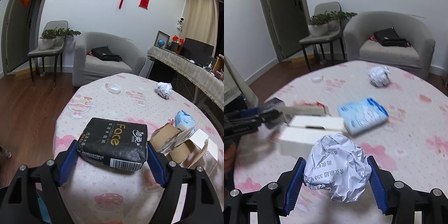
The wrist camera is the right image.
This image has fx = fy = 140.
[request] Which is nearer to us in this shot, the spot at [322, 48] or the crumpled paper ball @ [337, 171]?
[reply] the crumpled paper ball @ [337, 171]
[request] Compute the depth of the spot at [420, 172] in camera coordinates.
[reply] 15 centimeters
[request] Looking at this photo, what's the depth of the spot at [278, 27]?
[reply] 191 centimeters
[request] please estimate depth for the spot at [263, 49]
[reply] 188 centimeters
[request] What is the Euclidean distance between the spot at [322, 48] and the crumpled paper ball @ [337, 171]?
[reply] 178 centimeters
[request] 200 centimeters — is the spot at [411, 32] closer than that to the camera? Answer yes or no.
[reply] yes
